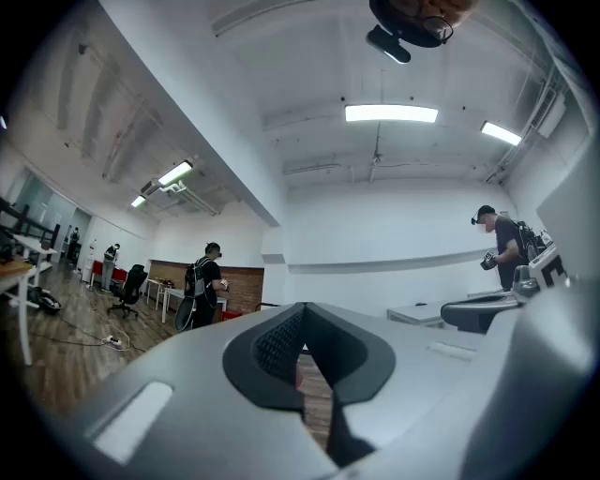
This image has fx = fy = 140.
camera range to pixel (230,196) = 39.9 ft
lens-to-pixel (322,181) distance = 34.0 ft
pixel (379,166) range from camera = 28.1 ft
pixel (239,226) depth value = 37.5 ft
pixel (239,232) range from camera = 36.8 ft
